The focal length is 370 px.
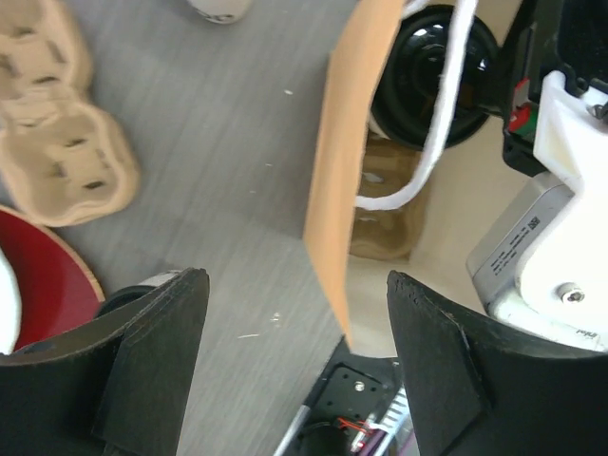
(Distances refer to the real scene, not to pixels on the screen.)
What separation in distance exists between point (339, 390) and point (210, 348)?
0.549 feet

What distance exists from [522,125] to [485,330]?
7.0cm

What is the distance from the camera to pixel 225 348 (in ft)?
1.446

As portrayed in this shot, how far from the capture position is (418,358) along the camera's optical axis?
109 millimetres

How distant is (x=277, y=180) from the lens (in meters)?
0.416

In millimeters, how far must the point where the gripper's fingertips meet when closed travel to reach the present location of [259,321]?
308

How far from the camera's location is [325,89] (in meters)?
0.405

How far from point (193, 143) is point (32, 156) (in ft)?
0.486

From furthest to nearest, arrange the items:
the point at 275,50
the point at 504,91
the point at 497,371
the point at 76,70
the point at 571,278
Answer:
1. the point at 275,50
2. the point at 76,70
3. the point at 504,91
4. the point at 571,278
5. the point at 497,371

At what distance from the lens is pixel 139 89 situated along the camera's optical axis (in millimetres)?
388

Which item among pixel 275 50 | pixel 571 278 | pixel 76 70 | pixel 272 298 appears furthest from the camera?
pixel 272 298

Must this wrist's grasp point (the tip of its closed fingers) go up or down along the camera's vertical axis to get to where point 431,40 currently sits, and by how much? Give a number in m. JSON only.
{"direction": "up", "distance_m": 0.131}

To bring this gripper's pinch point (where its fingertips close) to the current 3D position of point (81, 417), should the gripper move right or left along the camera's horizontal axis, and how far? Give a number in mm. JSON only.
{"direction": "left", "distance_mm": 35}

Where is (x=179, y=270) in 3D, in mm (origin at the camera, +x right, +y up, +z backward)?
(-142, -46, -421)

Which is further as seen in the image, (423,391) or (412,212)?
(412,212)

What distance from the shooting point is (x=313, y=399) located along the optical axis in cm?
46.3

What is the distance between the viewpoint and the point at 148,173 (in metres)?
0.402

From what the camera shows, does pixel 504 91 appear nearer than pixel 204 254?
Yes

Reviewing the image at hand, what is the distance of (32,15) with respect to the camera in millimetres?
335

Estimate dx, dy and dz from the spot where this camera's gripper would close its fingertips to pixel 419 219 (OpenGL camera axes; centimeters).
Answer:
(11.9, 2.8, -22.6)

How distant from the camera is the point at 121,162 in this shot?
0.337 m

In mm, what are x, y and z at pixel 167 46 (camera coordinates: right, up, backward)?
(-142, 191, -384)

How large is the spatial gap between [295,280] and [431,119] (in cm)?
25.5

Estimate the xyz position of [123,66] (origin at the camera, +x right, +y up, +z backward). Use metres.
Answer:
(-0.188, 0.170, -0.382)
